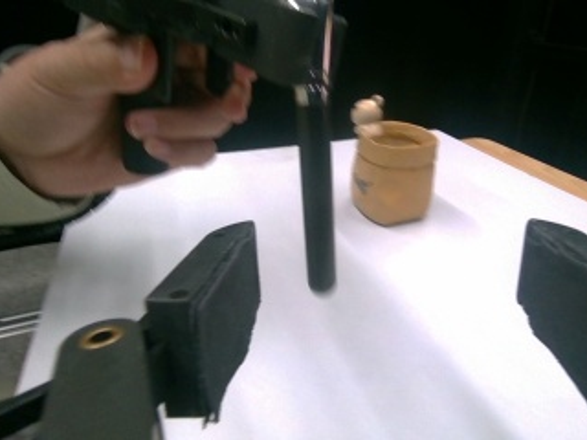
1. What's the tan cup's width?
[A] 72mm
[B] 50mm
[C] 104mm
[A]
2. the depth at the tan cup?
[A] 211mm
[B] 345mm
[B]
